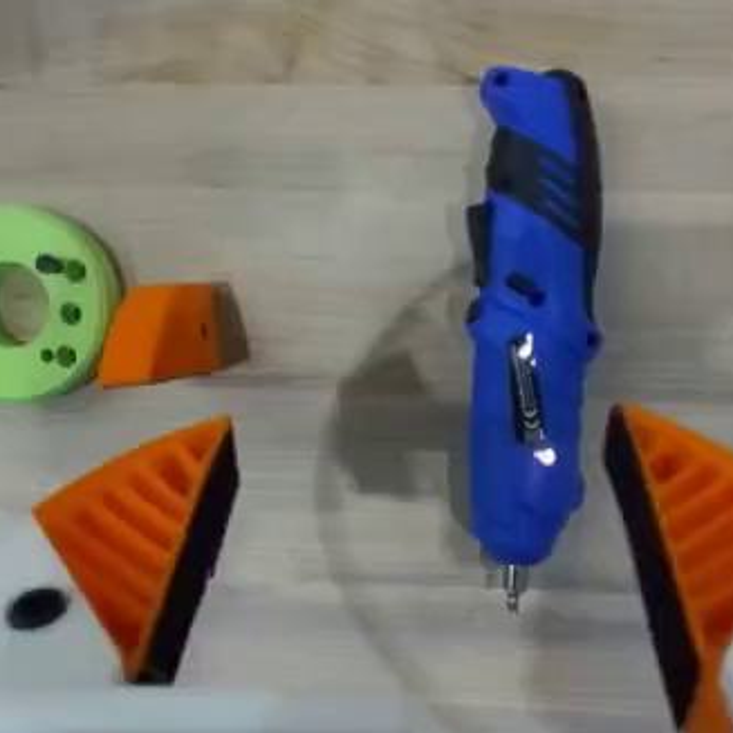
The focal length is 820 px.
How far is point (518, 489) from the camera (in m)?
0.329
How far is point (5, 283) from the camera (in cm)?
38.2
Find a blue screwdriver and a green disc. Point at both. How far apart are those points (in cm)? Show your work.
Blue screwdriver: at (536, 220), depth ≈ 32.5 cm
Green disc: at (3, 238), depth ≈ 36.3 cm
Difference across the image ≈ 23.0 cm
Depth difference = 36.3 - 32.5 = 3.8 cm
Total distance = √(difference across the image² + depth difference²) = √(23.0² + 3.8²) = 23.3 cm
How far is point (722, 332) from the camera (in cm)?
36.0
